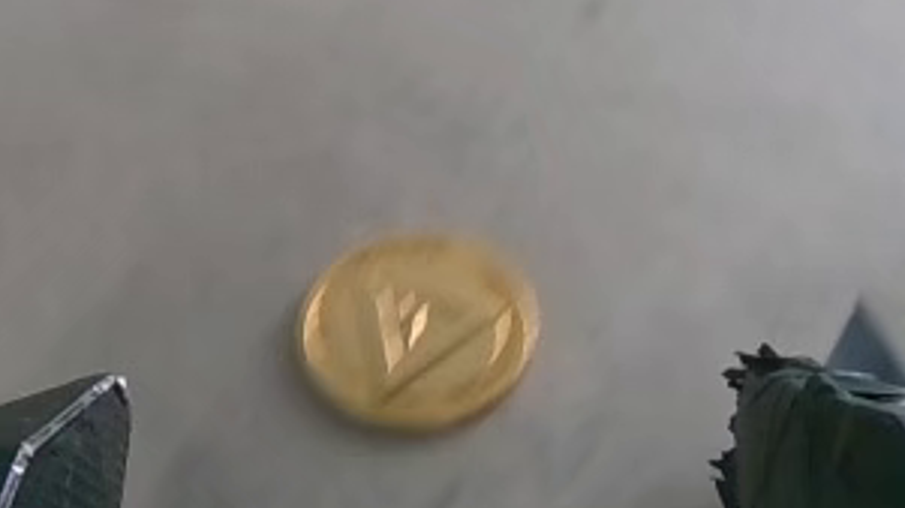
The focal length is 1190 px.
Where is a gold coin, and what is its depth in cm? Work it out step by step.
Pixel: (422, 326)
Opposite edges: (299, 333), (536, 333)
Size in the image = 536 - 299 = 237 px
Actual size ≈ 2.4 cm
Depth = focal length · actual size / size in the image = 1190 · 2.4 / 237 = 12.1 cm
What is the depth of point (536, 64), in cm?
14.0
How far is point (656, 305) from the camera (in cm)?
11.8
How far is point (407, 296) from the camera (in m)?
0.121
